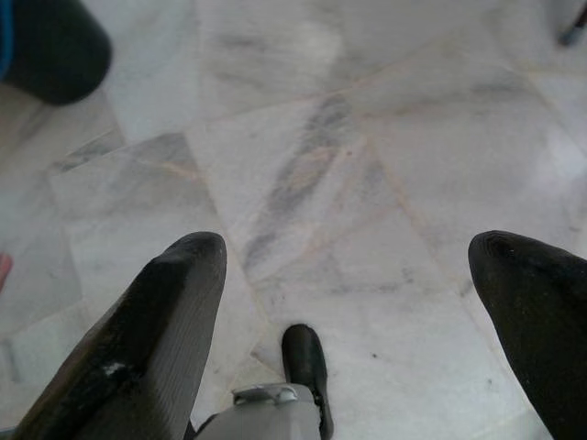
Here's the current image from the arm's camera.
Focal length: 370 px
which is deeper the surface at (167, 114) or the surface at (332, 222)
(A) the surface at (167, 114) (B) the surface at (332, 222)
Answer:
(A)
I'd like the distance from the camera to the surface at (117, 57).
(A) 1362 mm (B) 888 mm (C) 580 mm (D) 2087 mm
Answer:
(B)
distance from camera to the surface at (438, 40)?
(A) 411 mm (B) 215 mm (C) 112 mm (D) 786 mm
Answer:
(D)
